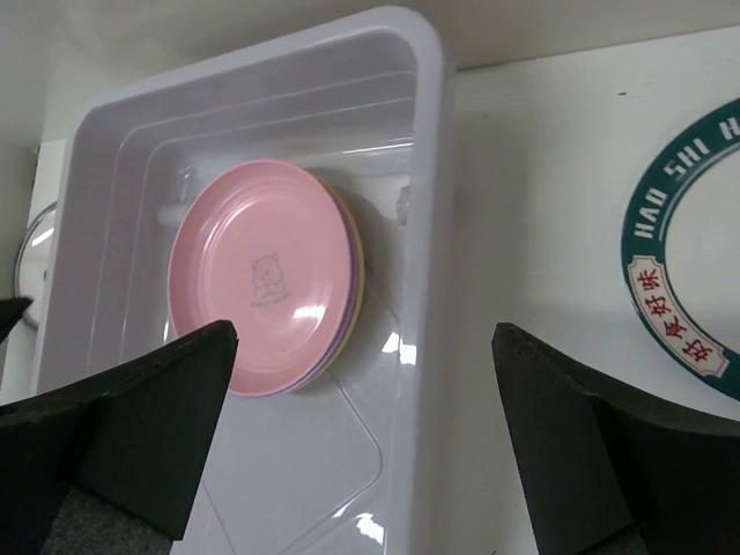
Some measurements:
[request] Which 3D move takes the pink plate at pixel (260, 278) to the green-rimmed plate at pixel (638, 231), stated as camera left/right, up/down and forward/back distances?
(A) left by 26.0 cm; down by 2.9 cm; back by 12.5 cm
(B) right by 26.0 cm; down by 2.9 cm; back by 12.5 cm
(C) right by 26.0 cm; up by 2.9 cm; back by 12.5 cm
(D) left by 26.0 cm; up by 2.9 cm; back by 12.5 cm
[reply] C
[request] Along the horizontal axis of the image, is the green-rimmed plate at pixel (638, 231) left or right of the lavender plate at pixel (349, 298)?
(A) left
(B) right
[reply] B
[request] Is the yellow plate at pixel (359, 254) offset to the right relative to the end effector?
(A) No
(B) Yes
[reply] A
